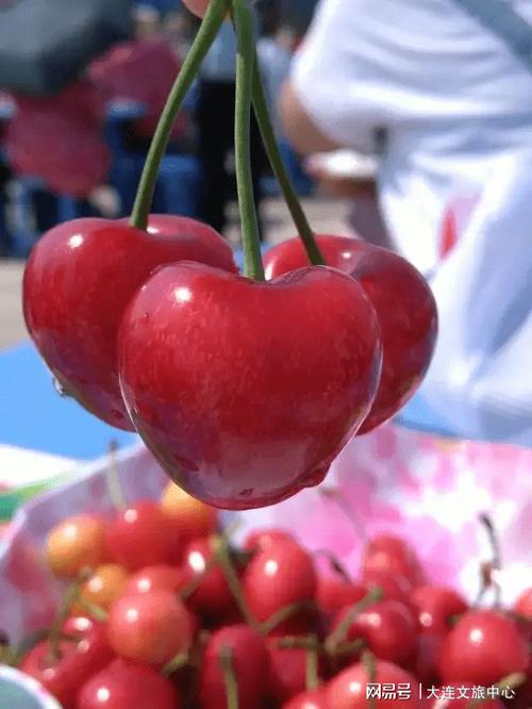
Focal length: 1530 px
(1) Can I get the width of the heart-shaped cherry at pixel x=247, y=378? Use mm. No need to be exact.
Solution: 28
